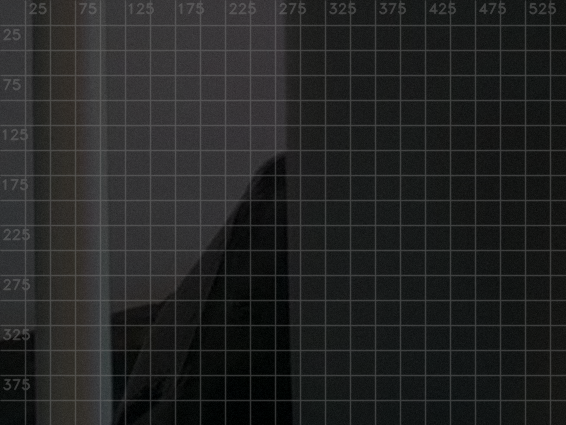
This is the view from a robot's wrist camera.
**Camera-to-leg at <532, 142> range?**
0.050 m

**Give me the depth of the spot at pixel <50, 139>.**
0.325 m

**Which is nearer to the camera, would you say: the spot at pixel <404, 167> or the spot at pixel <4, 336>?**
The spot at pixel <404, 167>

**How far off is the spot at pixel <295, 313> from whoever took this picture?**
0.062 m

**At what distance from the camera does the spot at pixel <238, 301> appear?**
0.067 m

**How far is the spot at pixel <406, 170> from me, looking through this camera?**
0.055 m

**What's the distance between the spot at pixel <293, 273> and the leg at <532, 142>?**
0.024 m

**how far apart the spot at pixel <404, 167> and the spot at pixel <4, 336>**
0.594 m

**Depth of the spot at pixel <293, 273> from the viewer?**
0.062 m

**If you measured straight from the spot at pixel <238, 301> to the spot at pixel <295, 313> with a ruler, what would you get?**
0.007 m

